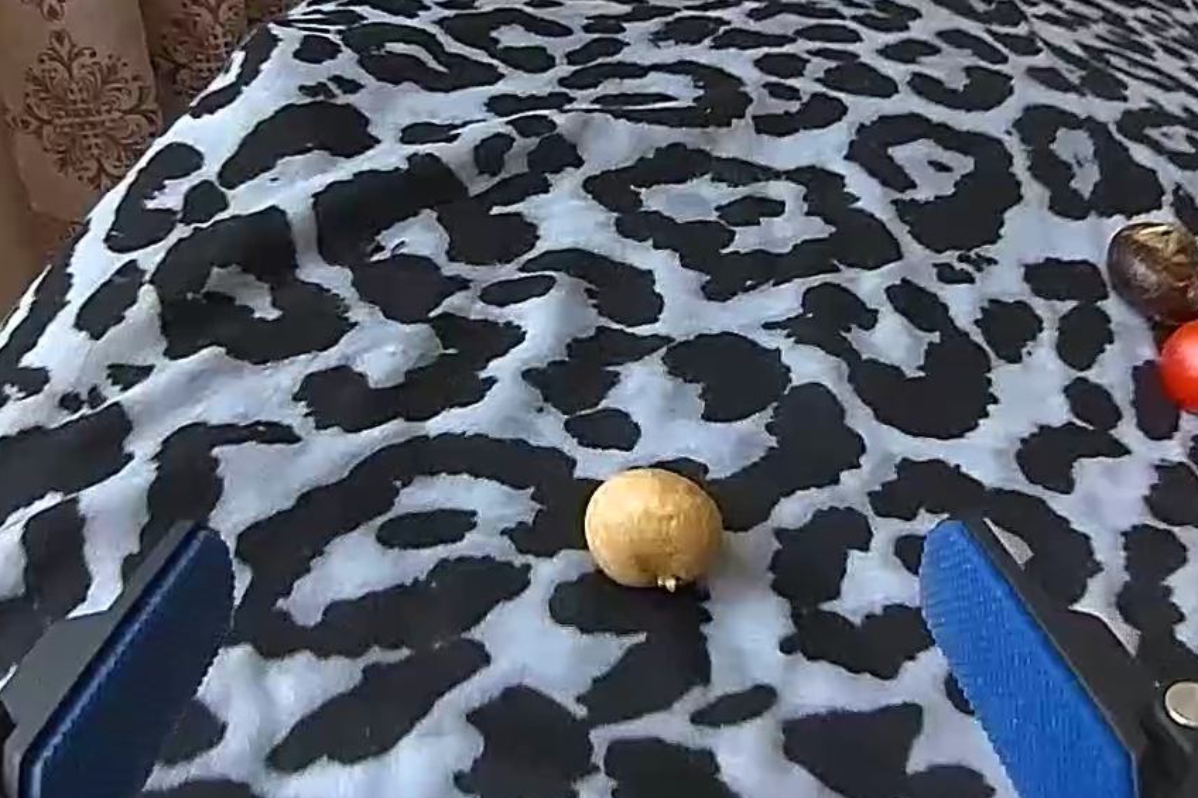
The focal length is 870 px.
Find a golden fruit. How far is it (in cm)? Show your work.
Position in the image: (651, 527)
Edge pixels: (586, 520), (720, 535)
Span in pixels = √((720 - 586)² + (535 - 520)²) = 135 px
Real span ≈ 2.8 cm
Distance from the camera = focal length · real span / span in pixels = 870 · 2.8 / 135 = 18.0 cm
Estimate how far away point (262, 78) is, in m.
0.301
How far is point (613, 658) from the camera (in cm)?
16.3
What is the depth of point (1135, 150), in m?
0.316
